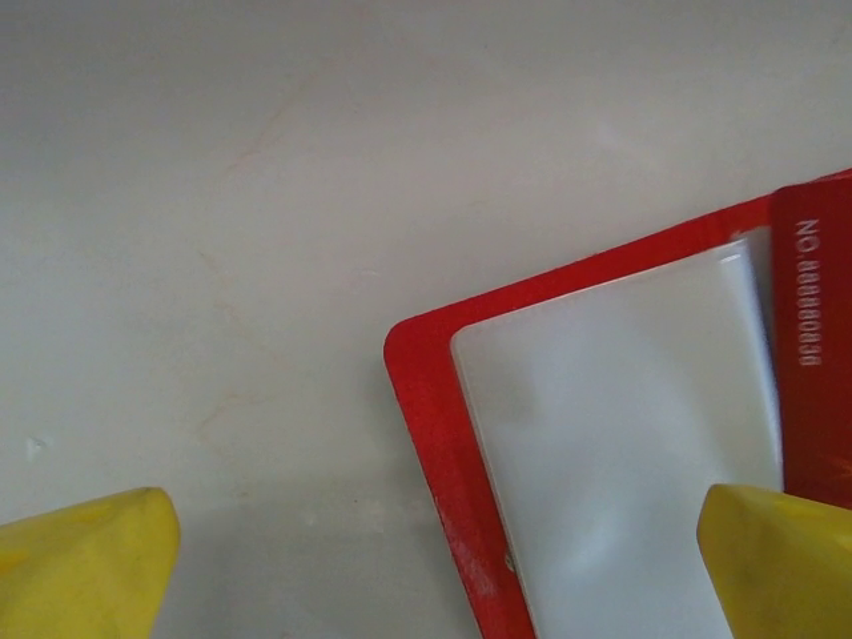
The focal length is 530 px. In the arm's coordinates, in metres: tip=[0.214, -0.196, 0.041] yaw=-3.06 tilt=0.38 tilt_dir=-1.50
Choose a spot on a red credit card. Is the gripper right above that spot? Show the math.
Red credit card: at (808, 213)
Spot straight below the gripper: (435, 481)
Error right in the picture ≈ 0.071 m
Error up in the picture ≈ 0.052 m
Picture right, in the arm's axes = (cos(yaw), sin(yaw)) = (cos(-3.06), sin(-3.06)) = (-0.997, -0.082)
Picture up, in the arm's axes = (-sin(yaw), cos(yaw)) = (0.082, -0.997)
Move = error right × picture right + error up × picture up = 0.071 × (-0.997, -0.082) + 0.052 × (0.082, -0.997) = (-0.067, -0.058) m
New position = tip + move = (0.214, -0.196) + (-0.067, -0.058) = (0.147, -0.254) m
Length of the move = √((-0.067)² + (-0.058)²) = 0.089 m
Lined up (within 0.02 m)? 0.089 ≥ 0.02, so no
